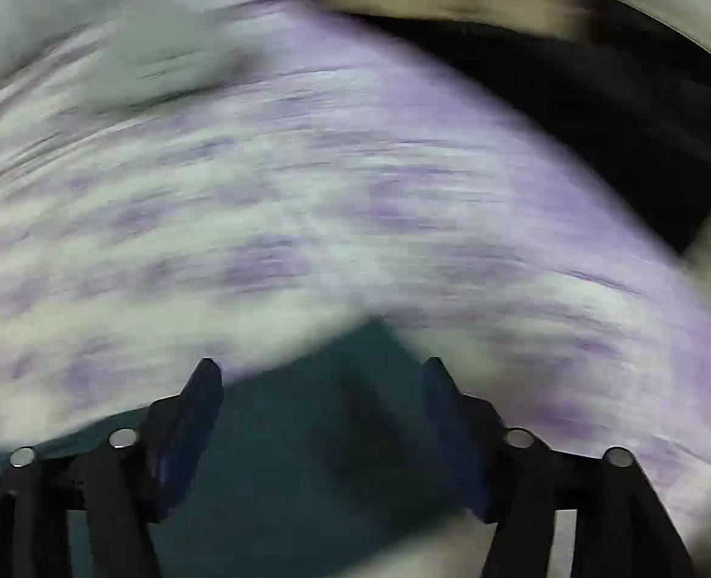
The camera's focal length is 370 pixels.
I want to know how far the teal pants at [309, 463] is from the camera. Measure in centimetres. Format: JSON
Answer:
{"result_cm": 19.2}
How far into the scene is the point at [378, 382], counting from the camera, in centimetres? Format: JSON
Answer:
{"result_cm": 21.5}
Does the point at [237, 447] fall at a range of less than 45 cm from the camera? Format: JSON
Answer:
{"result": true}
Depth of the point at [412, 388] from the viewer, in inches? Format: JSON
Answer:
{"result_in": 8.3}
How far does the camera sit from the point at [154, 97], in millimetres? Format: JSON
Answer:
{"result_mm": 378}
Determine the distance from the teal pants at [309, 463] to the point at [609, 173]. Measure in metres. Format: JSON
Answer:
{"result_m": 0.343}
